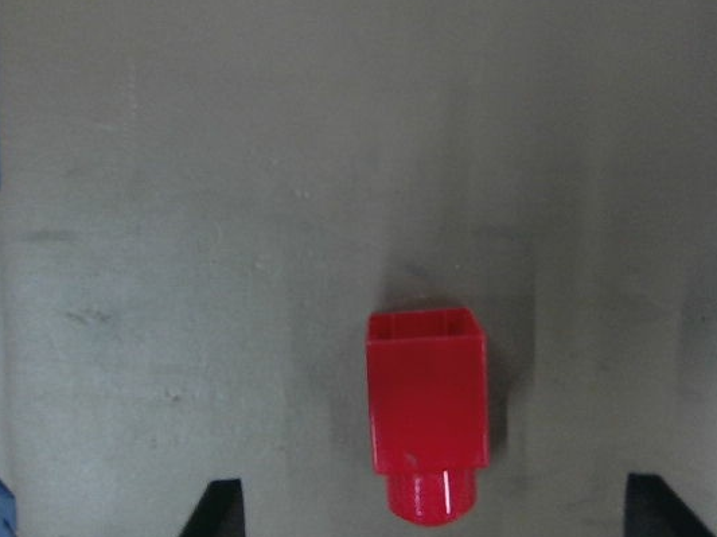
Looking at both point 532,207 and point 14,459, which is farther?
point 14,459

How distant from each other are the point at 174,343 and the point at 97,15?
98 millimetres

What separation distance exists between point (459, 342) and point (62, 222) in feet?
0.41

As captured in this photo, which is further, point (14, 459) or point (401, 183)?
point (14, 459)

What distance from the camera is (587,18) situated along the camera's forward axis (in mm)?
176

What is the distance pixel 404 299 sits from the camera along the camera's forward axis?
0.628 ft

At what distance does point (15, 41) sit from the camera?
18.3 cm

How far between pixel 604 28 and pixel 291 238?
0.359 ft

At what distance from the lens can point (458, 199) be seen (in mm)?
186

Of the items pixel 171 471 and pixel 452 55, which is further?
pixel 171 471

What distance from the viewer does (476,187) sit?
0.18m

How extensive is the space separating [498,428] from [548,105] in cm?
10.1

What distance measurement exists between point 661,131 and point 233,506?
0.15 m

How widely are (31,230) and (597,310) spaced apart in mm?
174

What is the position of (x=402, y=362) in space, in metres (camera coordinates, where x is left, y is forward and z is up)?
(-0.012, 0.162, -0.024)

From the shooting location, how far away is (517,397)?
0.20 m

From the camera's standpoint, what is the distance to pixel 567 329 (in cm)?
19.1

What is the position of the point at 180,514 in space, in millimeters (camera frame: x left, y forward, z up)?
(58, 207, -80)

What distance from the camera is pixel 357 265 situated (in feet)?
0.62

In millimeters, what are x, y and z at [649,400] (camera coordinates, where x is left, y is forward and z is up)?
(-92, 194, -42)

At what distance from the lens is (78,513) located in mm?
208
